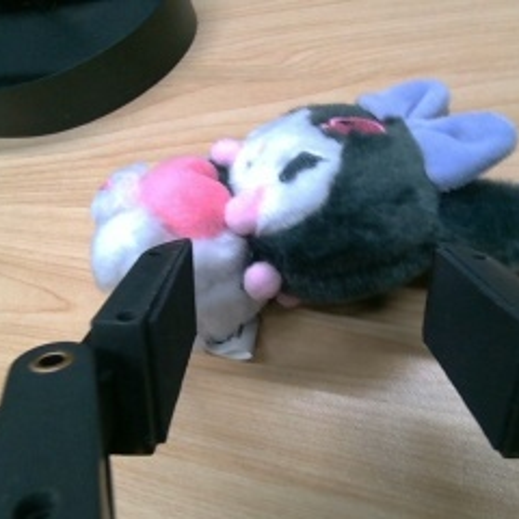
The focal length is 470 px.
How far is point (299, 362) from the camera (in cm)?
14.4
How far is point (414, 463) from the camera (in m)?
0.120
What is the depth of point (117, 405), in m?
0.074
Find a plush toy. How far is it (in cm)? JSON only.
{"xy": [318, 208], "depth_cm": 11.8}
